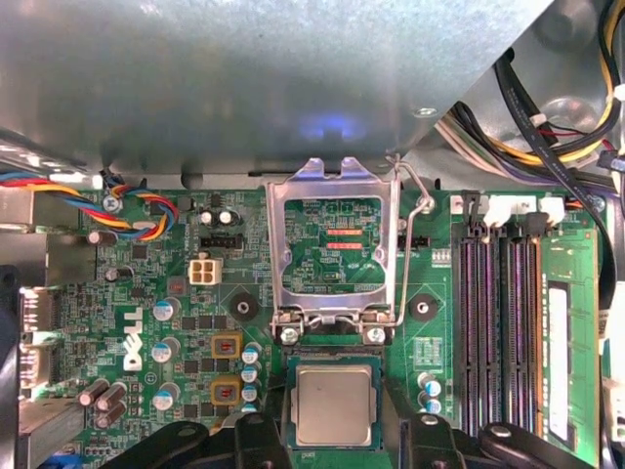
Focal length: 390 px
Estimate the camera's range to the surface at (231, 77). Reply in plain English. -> It's roughly 78 mm from the lens.
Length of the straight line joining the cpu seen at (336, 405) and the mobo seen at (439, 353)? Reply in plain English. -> Just about 49 mm.
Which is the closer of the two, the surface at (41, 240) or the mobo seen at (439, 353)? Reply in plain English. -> Going with the surface at (41, 240).
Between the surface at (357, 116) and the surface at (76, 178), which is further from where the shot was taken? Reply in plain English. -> The surface at (76, 178) is further away.
